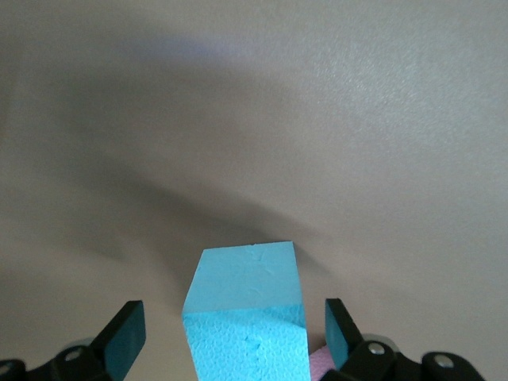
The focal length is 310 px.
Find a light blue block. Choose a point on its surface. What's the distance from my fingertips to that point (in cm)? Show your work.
Where the fingertips would meet: pixel (235, 303), depth: about 16.4 cm
Light blue block: pixel (244, 313), depth: about 13.7 cm
Ahead = object depth - fingertip depth = 13.7 - 16.4 = -2.7 cm
Right of the fingertips: about 0.5 cm
Down from the fingertips: about -0.5 cm
Straight-line distance = sqrt(ahead^2 + right^2 + down^2) = sqrt((-2.7)^2 + 0.5^2 + (-0.5)^2) = 2.8 cm
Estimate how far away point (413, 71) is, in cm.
15.9
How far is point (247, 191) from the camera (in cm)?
18.5
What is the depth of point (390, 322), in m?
0.215
